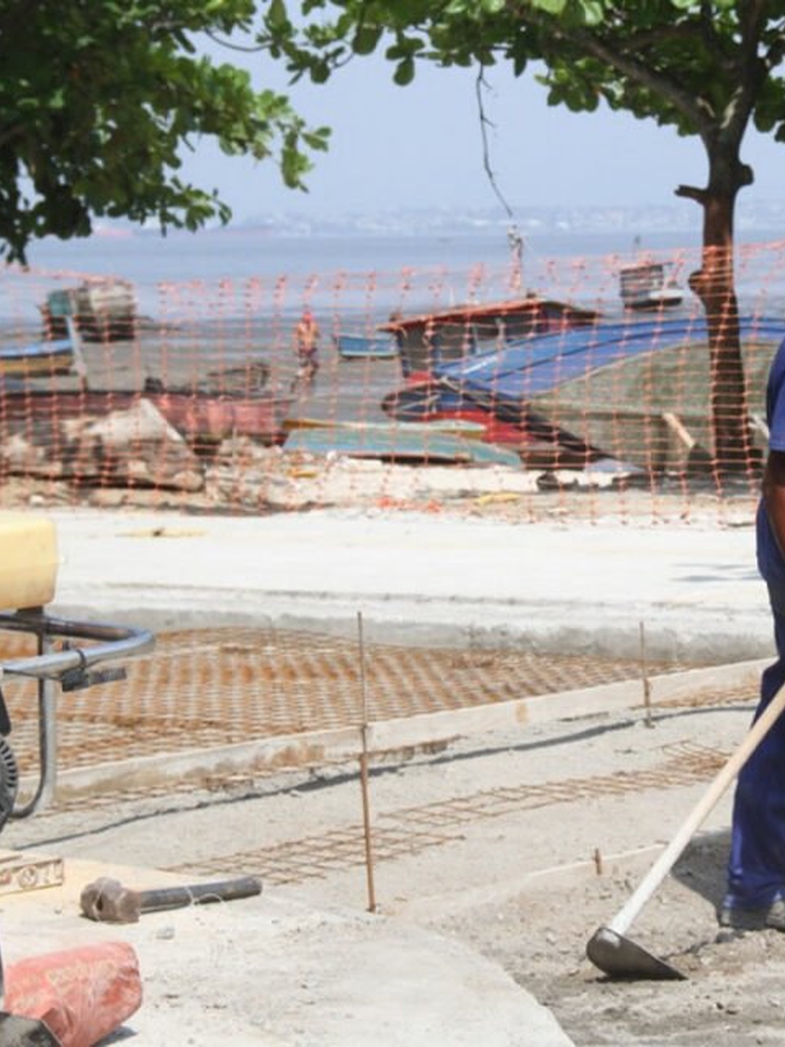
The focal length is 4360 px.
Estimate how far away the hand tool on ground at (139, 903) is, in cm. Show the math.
Opposite edges: (79, 894), (261, 892)
Real size ≈ 40.0 cm
Size in pixels = √((261 - 79)² + (894 - 892)²) = 182 px
Depth = focal length × real size / size in pixels = 4360 × 40.0 / 182 = 958.2 cm
